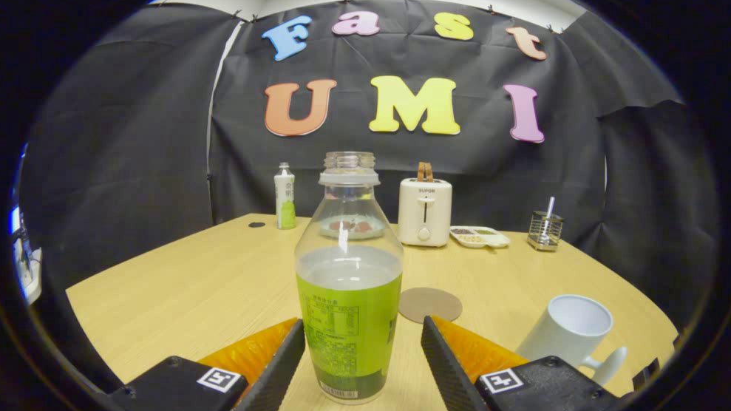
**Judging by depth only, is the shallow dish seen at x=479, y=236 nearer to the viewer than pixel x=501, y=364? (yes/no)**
No.

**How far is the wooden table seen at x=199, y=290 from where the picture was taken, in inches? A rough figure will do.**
About 11 inches.

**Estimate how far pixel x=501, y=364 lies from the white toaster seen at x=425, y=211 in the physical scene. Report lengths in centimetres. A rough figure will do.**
About 46 centimetres.

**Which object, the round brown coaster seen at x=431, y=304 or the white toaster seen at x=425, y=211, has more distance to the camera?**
The white toaster.

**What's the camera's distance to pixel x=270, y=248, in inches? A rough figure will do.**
About 19 inches.

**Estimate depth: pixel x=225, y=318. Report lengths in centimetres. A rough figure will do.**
About 22 centimetres.

